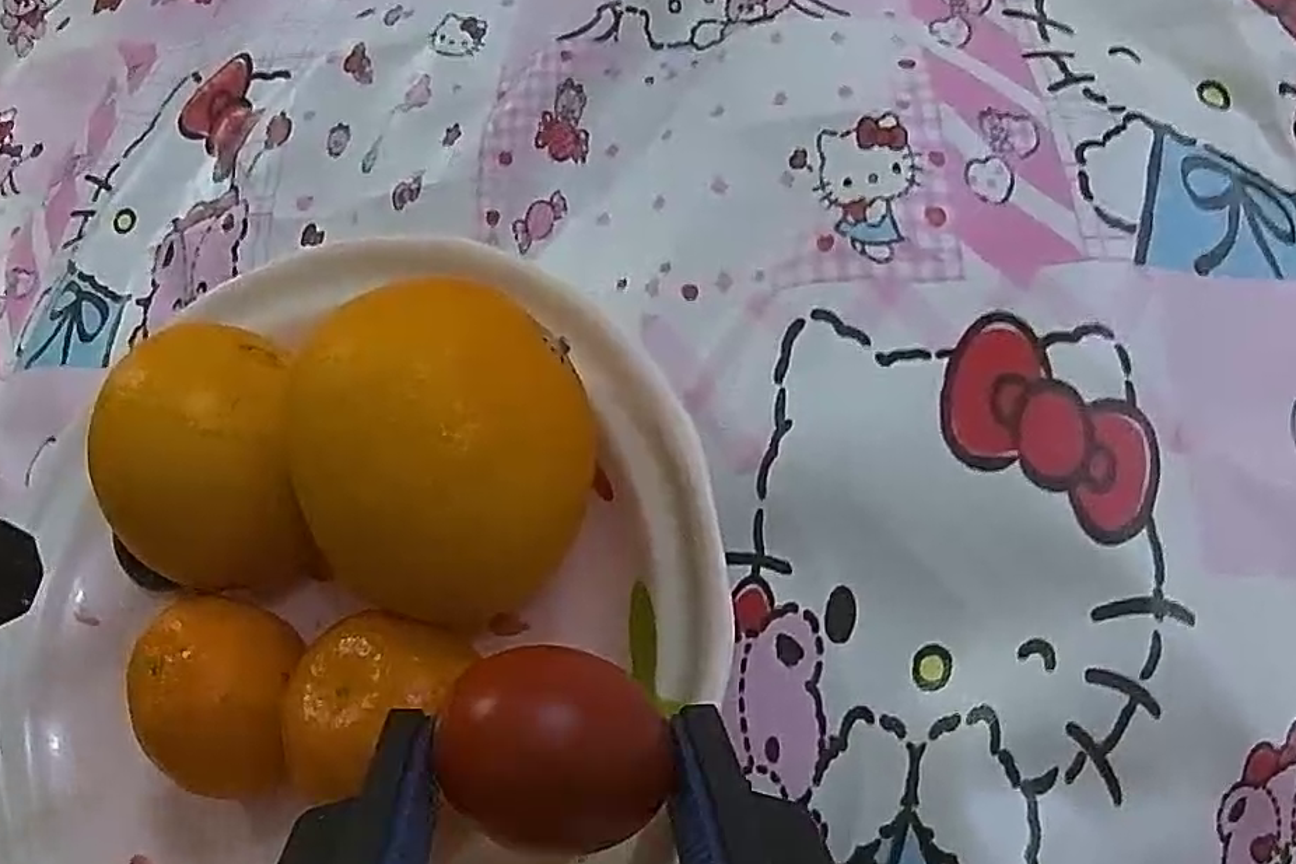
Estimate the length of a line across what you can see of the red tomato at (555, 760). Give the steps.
Real size: about 2.7 cm
Edges: (549, 853), (563, 646)
Size in pixels = sqrt((563 - 549)^2 + (853 - 646)^2) = 207 px
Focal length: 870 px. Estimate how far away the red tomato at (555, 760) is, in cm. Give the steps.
Distance from the camera = focal length * real size / size in pixels = 870 * 2.7 / 207 = 11.3 cm
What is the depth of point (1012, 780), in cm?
11.9
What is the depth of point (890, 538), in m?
0.14
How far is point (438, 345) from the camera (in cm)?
14.1
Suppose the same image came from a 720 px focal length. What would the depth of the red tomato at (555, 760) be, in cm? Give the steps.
Distance from the camera = focal length * real size / size in pixels = 720 * 2.7 / 207 = 9.4 cm
